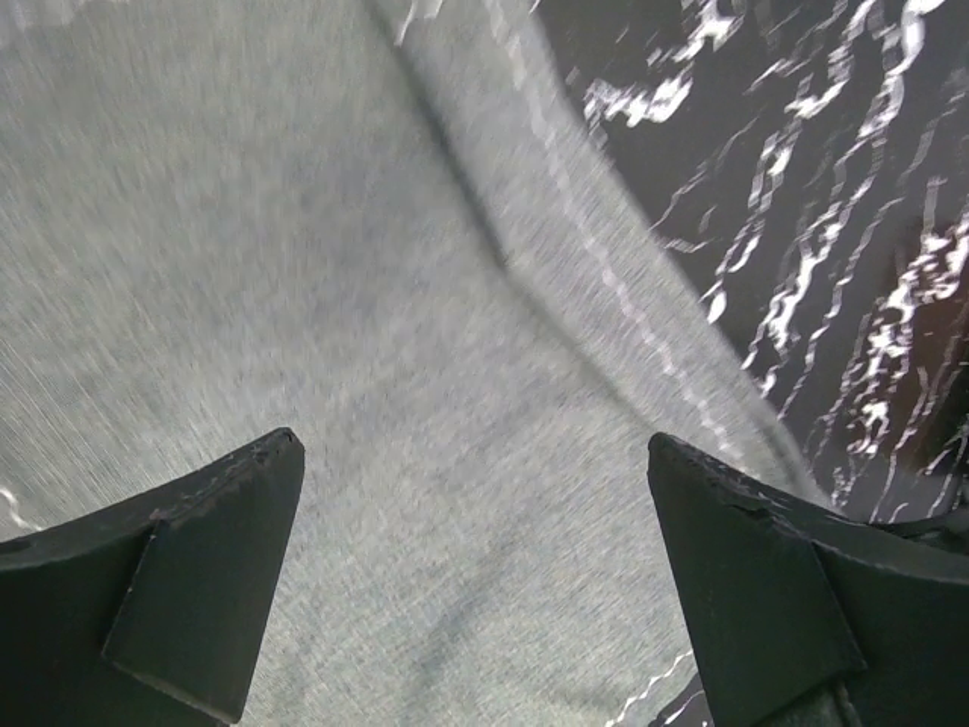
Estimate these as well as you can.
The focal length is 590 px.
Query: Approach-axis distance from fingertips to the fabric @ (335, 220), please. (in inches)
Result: Close to 5.5 inches.
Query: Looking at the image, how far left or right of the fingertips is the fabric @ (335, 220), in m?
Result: Looks like 0.067 metres to the left.
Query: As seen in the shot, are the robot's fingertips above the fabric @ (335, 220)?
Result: No.
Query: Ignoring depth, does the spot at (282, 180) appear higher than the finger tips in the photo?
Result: Yes.
